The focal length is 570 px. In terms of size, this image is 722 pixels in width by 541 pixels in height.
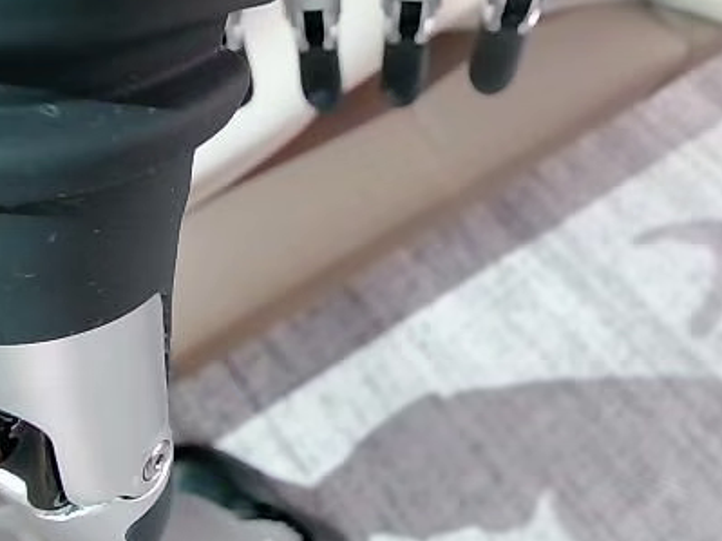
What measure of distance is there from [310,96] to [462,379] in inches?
16.49

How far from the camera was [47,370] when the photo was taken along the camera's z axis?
0.219ft

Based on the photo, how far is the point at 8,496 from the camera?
0.251 feet

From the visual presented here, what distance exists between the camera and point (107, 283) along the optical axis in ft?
0.21

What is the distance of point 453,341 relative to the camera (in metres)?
0.57

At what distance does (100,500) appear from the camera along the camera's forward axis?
0.263 ft

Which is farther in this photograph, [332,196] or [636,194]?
[636,194]

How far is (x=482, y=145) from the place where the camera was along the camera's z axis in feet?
1.37

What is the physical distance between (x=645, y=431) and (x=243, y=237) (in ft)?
1.38

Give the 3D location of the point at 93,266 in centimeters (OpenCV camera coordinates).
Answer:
(-3.0, 0.0, 6.2)

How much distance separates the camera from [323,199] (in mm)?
382

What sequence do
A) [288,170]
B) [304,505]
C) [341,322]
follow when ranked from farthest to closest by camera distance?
[341,322]
[304,505]
[288,170]

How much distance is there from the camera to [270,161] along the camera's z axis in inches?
14.65

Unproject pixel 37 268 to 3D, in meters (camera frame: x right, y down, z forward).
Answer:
(-0.035, 0.000, 0.059)

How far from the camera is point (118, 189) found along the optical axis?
0.190 ft

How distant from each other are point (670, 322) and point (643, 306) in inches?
1.12

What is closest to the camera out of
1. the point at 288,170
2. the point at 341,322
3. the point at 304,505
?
the point at 288,170

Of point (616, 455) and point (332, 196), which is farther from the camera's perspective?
point (616, 455)

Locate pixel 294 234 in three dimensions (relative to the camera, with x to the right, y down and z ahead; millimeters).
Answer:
(-45, -24, 375)

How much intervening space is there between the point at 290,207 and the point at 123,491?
0.997 feet

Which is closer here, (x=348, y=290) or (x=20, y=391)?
(x=20, y=391)

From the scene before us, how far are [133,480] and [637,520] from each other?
560 mm

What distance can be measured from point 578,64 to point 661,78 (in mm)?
85
